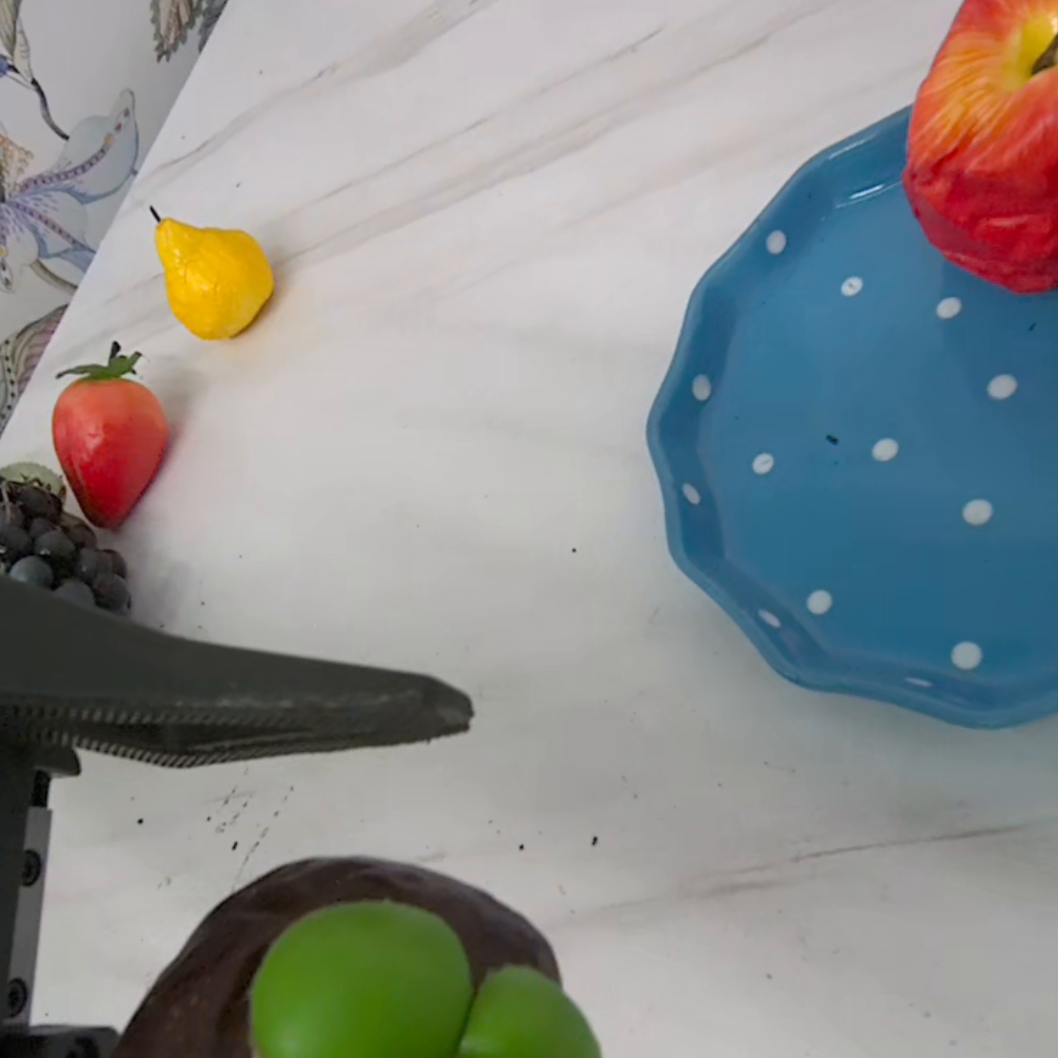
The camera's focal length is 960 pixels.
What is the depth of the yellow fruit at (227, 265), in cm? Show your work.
Real size ≈ 5.2 cm
Endpoints: (164, 279), (268, 257)
Size in pixels = √((268 − 164)² + (279 − 257)²) = 106 px
Distance = focal length × real size / size in pixels = 960 × 5.2 / 106 = 47.1 cm
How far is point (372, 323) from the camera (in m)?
0.462
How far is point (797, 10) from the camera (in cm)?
38.5
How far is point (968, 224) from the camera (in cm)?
25.9
